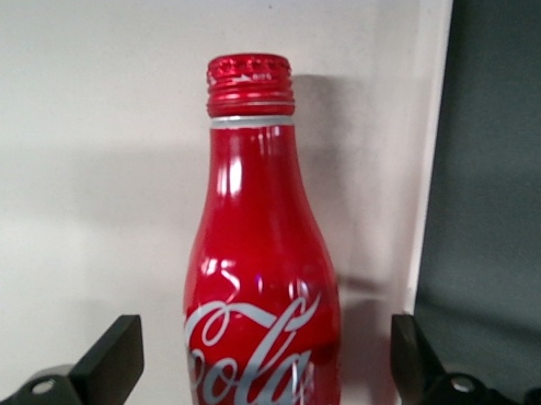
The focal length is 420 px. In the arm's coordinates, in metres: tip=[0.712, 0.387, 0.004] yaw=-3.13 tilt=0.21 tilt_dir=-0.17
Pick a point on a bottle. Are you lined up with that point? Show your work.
Bottle: pixel (261, 288)
Going straight down, the gripper lands at: (262, 322)
Gap right in the picture ≈ 0.007 m
Gap up in the picture ≈ 0.023 m
Picture right, in the arm's axes = (cos(yaw), sin(yaw)) = (cos(-3.13), sin(-3.13)) = (-1.000, -0.012)
Picture up, in the arm's axes = (-sin(yaw), cos(yaw)) = (0.012, -1.000)
Move = gap right * picture right + gap up * picture up = 0.007 * (-1.000, -0.012) + 0.023 * (0.012, -1.000) = (-0.007, -0.023) m
Goal = tip + move = (0.712, 0.387) + (-0.007, -0.023) = (0.705, 0.364) m
Length of the move = sqrt((-0.007)^2 + (-0.023)^2) = 0.024 m
Lined up (within 0.02 m)? 0.024 >= 0.02, so no
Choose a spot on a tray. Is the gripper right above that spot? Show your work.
Tray: pixel (65, 79)
Going straight down, the gripper lands at: (262, 322)
Gap right in the picture ≈ -0.098 m
Gap up in the picture ≈ 0.096 m
Picture right, in the arm's axes = (cos(yaw), sin(yaw)) = (cos(-3.13), sin(-3.13)) = (-1.000, -0.012)
Picture up, in the arm's axes = (-sin(yaw), cos(yaw)) = (0.012, -1.000)
Move = gap right * picture right + gap up * picture up = -0.098 * (-1.000, -0.012) + 0.096 * (0.012, -1.000) = (0.099, -0.095) m
Goal = tip + move = (0.712, 0.387) + (0.099, -0.095) = (0.811, 0.292) m
Length of the move = sqrt(0.099^2 + (-0.095)^2) = 0.137 m
Lined up (within 0.02 m)? 0.137 >= 0.02, so no
